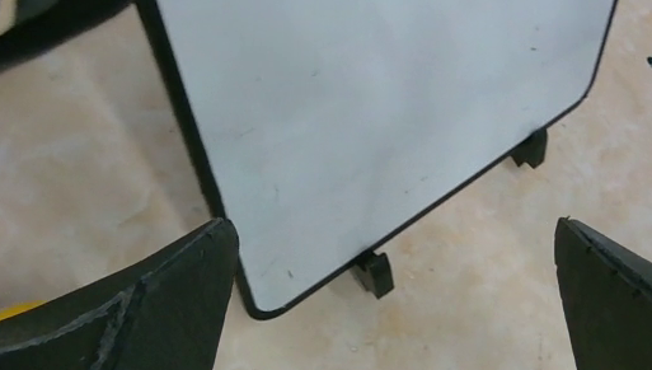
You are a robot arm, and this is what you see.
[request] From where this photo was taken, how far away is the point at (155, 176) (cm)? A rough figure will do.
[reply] 32 cm
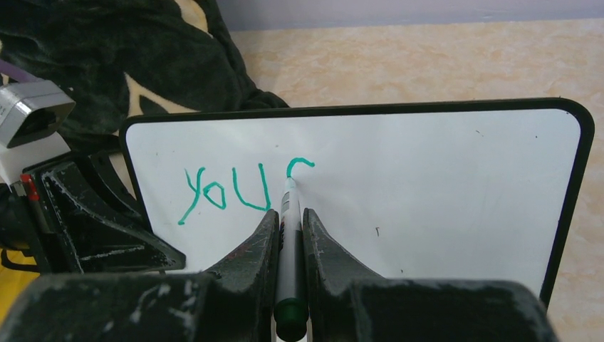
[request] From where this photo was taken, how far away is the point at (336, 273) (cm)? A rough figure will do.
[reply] 8 cm
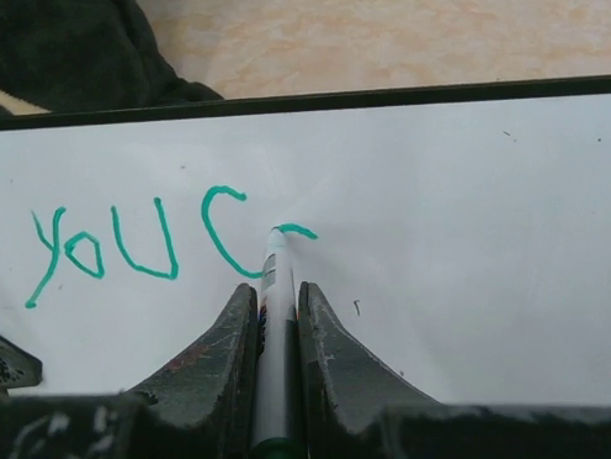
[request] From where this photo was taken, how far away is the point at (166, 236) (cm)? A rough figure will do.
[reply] 22 cm
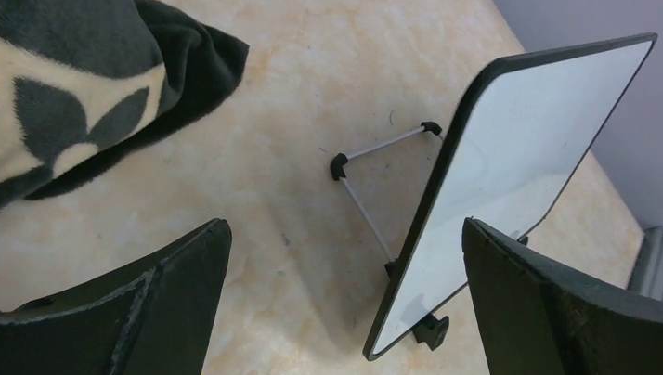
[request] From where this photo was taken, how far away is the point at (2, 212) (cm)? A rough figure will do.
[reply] 21 cm
